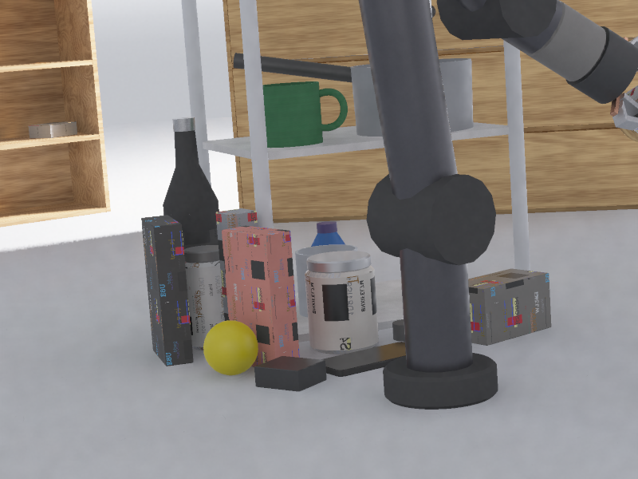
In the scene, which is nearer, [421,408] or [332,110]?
[421,408]

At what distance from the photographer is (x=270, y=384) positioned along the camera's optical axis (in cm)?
167.6

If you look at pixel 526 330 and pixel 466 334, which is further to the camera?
pixel 526 330

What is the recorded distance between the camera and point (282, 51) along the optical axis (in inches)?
116.67

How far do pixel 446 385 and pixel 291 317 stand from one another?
0.291 metres

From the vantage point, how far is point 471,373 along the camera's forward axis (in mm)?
1543

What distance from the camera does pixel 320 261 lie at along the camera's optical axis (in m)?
1.813

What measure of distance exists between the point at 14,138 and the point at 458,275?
2.121 m

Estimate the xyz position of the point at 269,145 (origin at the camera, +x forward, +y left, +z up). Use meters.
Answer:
(1.919, 0.065, 0.125)

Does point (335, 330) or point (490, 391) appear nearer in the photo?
point (490, 391)

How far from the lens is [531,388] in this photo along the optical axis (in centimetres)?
159.8

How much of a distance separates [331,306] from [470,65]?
422 millimetres

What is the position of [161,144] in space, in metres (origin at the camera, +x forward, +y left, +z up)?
(5.278, 0.578, 0.347)

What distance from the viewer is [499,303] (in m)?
1.820

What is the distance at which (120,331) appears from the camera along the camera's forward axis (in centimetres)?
205.4

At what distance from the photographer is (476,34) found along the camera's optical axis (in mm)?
1699

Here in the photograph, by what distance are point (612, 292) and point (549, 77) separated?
87.2cm

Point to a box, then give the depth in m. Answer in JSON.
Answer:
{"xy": [167, 290], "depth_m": 1.811}
